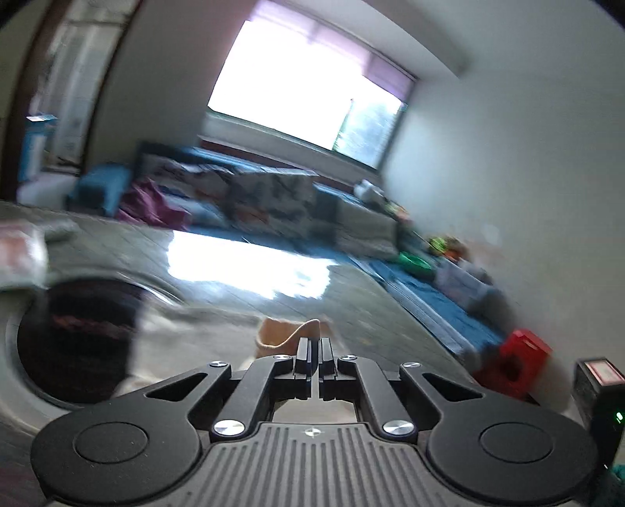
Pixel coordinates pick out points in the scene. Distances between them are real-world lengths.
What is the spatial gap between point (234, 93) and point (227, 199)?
1313 mm

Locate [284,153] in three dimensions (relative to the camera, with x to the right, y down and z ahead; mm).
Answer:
(-291, -1175, 2621)

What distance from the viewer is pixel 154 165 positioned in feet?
4.912

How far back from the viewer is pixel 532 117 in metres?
1.637

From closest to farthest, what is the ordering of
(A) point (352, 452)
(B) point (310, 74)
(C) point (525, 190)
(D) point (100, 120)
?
(A) point (352, 452)
(D) point (100, 120)
(C) point (525, 190)
(B) point (310, 74)

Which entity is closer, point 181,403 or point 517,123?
point 181,403

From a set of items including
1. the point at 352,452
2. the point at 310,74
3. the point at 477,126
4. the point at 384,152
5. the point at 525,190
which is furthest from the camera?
the point at 384,152

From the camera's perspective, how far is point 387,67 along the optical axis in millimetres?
2595

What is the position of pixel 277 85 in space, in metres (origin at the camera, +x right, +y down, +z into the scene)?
(-0.354, -1.843, 2.378)

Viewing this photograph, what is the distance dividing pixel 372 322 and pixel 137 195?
4.392 ft

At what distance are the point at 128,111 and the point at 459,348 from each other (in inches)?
99.02

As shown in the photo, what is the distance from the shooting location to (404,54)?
2318 millimetres

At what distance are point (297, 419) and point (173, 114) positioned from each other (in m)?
2.010

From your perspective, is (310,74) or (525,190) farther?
(310,74)

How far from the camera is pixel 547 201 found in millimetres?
1599

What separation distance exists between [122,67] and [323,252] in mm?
1952

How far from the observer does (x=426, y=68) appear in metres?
2.422

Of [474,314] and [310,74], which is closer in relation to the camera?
[474,314]

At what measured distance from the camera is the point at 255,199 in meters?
1.875

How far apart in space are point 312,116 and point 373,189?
41.40 inches

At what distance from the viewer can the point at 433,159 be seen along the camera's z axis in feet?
8.470

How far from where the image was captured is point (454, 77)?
2311 millimetres

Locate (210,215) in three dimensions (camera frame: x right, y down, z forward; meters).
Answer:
(-0.603, -0.348, 1.594)
